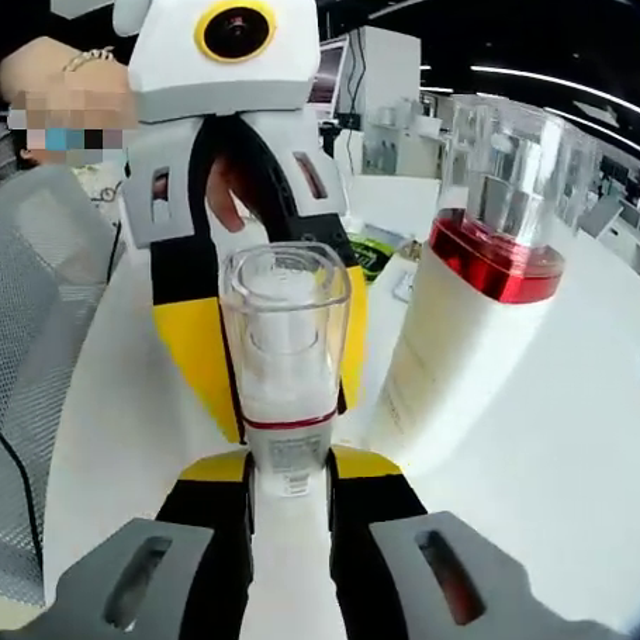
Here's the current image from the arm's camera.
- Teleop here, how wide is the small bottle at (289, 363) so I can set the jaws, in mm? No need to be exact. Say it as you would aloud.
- Twenty-eight millimetres.
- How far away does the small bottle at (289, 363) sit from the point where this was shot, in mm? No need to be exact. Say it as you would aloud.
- Sixty-nine millimetres.
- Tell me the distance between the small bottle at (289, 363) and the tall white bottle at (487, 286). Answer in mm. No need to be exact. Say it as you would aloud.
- Fifty-three millimetres.
